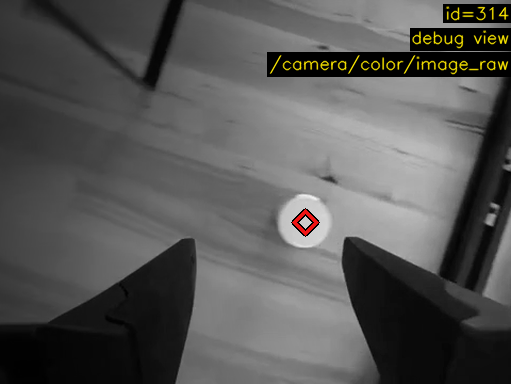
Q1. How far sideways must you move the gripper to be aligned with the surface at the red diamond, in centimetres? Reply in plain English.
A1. I need to move sideways to line up with the surface at the red diamond, and the move is 2.2 cm right.

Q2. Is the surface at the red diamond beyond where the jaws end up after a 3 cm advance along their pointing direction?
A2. Yes.

